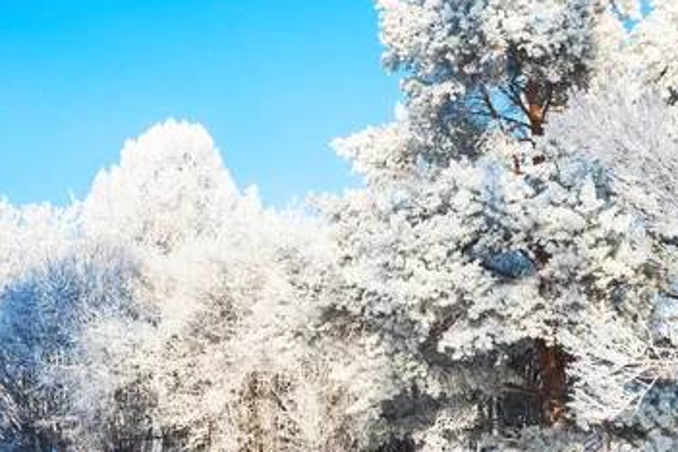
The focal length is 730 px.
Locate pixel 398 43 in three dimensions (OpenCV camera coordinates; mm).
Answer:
(912, -2778, 10973)

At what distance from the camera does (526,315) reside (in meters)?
8.55

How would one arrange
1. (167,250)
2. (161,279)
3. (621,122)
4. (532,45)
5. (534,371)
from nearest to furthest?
(621,122) → (532,45) → (534,371) → (161,279) → (167,250)

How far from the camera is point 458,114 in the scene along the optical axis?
1087cm

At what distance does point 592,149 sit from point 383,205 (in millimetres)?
2595

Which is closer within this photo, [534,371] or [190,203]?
[534,371]

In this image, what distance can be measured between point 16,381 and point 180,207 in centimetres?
1369

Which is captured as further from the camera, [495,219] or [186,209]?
[186,209]

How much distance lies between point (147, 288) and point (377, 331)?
12566 mm

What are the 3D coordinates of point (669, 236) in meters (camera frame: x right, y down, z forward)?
(3.83, 0.12, 8.40)

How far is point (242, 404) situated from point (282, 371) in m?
1.18

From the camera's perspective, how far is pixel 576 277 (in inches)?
321

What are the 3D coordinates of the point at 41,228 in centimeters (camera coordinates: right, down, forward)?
(-1030, 8, 2574)

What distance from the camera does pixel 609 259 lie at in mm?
7859

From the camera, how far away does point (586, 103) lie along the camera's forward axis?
29.1ft

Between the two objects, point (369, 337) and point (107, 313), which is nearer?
point (369, 337)

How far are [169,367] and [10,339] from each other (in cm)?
425

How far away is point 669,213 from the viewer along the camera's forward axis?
735 centimetres

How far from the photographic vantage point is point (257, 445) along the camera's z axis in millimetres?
14931

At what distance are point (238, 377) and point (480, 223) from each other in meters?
8.02

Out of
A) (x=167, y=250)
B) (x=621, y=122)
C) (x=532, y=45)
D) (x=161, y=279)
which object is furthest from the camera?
(x=167, y=250)

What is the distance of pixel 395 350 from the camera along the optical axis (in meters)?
9.34

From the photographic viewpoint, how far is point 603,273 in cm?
798
